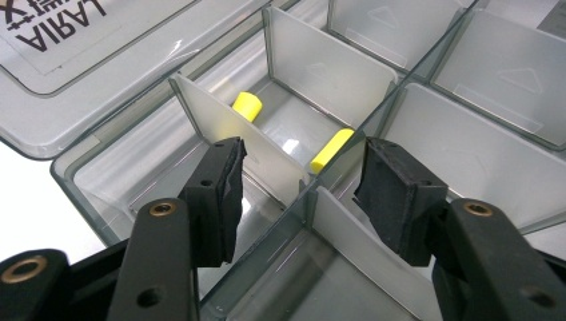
Q: When you look at this picture and think about how far things are from the camera, which would you say is nearer, the point at (511, 31) or the point at (10, 153)?
A: the point at (511, 31)
Q: Camera distance of the white dividers at (267, 157), in centimeters?
A: approximately 9.0 cm
Q: How far away does the point at (386, 308) sit from the point where this was shot, in centimeters?
A: approximately 10.2 cm
Q: So how far away from us is the point at (439, 209) in this picture, in centimeters?
A: approximately 6.2 cm
Q: in the picture how much farther away the point at (293, 67) is than the point at (346, 163)
(Unit: centimeters)
A: approximately 3.9 cm
Q: From this vantage point, how far off is the point at (430, 158), in centimeters?
A: approximately 11.5 cm
